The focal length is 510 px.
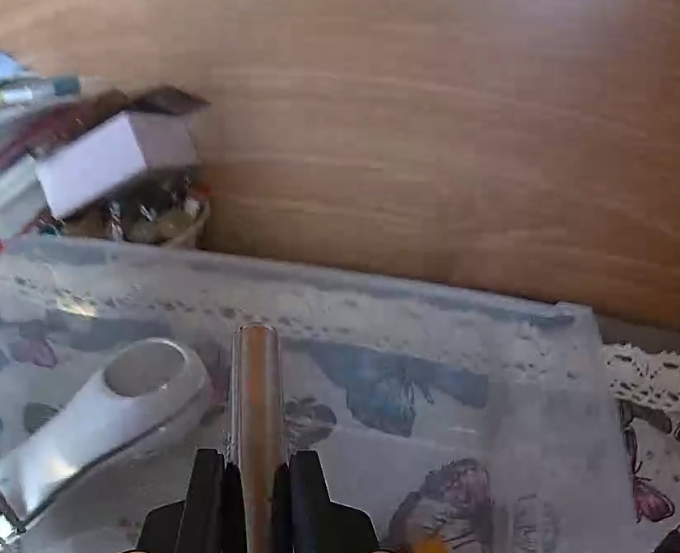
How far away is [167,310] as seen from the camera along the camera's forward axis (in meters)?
0.265

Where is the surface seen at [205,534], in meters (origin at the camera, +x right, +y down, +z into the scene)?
(-0.023, 0.046, 0.081)

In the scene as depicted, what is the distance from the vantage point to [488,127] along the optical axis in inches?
10.82

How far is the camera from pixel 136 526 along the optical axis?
16.6 centimetres

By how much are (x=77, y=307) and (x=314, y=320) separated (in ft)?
0.426

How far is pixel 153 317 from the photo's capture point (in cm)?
26.4

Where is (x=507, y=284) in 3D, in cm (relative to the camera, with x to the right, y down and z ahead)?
(11.2, 0.3, 32.5)

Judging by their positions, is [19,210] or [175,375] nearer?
[175,375]

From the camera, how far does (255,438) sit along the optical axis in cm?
11.4

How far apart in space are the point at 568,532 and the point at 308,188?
9.48 inches

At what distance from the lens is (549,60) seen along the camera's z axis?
0.245 meters

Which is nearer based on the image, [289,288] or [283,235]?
[289,288]

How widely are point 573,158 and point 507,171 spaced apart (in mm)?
42

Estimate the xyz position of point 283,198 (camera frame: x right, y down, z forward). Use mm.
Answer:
(-35, -50, 323)

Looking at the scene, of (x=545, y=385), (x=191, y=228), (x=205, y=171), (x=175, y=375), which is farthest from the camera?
(x=205, y=171)

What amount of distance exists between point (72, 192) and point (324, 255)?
16.5 centimetres

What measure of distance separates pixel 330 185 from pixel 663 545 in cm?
26.8

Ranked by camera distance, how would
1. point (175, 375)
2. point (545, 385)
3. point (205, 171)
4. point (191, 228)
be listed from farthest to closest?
point (205, 171), point (191, 228), point (545, 385), point (175, 375)

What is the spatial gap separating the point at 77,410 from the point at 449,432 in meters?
0.159

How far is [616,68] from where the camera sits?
236 millimetres

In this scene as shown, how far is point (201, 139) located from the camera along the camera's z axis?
1.013 ft

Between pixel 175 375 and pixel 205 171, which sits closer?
pixel 175 375

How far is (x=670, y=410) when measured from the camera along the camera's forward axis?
0.230m
